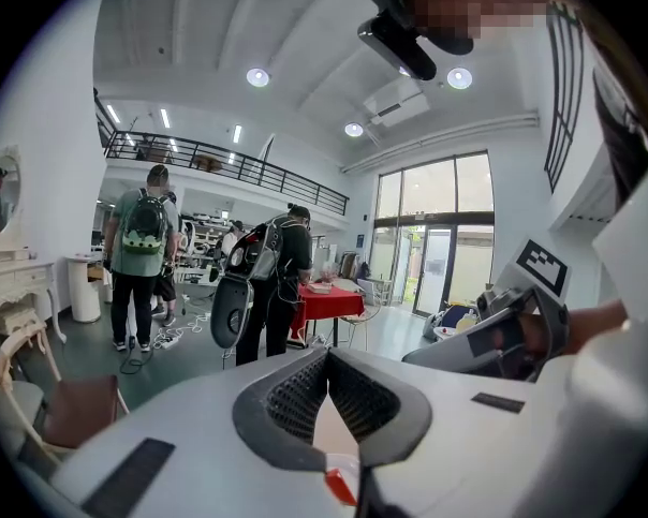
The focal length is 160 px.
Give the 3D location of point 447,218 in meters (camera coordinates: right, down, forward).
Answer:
(3.046, -1.042, 3.417)

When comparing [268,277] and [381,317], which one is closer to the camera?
[268,277]

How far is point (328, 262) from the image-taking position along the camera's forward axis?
5725 mm

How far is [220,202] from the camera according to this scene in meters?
4.210

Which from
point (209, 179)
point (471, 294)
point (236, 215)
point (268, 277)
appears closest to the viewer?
point (268, 277)

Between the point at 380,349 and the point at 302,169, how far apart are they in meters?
5.443

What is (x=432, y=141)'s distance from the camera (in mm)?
3421

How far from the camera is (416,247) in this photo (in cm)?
417.1

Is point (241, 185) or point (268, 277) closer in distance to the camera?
point (268, 277)

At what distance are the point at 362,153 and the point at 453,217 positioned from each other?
12.609ft

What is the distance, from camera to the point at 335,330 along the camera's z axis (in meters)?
1.650

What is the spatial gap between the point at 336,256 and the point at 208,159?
198.78 inches

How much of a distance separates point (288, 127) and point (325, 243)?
4427 mm

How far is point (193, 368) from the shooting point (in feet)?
3.228

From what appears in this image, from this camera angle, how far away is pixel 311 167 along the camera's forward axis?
5.238 m

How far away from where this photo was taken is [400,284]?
175.00 inches

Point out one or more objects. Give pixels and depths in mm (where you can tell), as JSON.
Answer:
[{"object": "wedge", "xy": [340, 487]}, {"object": "red table", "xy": [329, 301], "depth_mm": 1400}]

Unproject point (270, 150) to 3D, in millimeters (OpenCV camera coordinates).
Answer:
(-1686, -3480, 4591)
